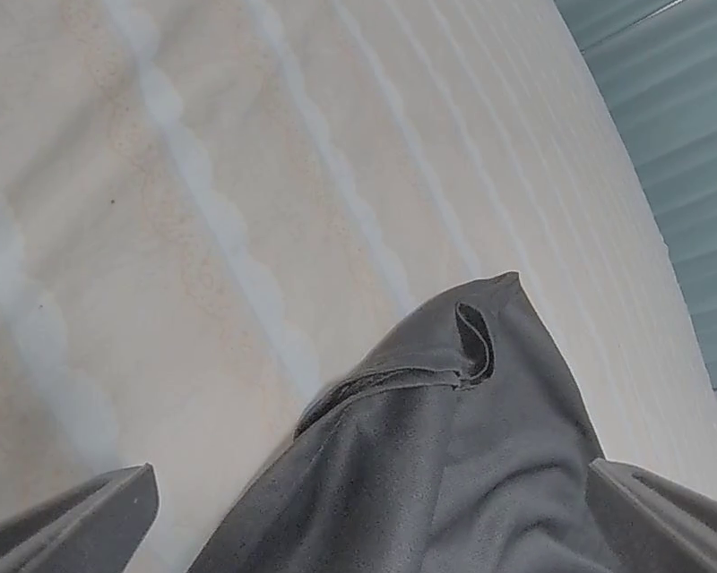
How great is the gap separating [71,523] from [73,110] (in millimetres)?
128

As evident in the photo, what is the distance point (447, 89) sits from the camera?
0.340m

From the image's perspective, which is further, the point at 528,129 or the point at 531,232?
the point at 528,129

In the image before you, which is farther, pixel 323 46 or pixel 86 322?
pixel 323 46

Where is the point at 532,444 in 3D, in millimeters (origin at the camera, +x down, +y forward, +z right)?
(101, 277, 109)

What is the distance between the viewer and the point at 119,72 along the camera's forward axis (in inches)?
5.89

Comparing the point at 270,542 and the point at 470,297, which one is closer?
the point at 270,542

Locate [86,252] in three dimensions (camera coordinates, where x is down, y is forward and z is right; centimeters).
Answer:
(-0.9, 13.1, -8.3)

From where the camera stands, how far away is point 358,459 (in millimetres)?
174

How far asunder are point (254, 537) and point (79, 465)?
0.059m

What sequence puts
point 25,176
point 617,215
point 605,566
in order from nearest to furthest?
point 25,176 < point 605,566 < point 617,215

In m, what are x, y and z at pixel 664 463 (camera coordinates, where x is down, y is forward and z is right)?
(0.241, 0.527, 0.401)

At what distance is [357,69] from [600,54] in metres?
1.378

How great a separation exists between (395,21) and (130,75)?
9.02 inches

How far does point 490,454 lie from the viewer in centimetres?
24.5

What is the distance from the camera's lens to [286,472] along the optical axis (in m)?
0.153

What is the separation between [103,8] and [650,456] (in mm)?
640

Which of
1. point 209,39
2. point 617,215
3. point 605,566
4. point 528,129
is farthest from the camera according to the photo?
point 617,215

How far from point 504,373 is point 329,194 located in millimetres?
155

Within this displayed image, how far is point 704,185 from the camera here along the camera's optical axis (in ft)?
4.013

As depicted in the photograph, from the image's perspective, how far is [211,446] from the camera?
0.145 m

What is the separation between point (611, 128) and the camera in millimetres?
982

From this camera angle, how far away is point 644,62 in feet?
3.868
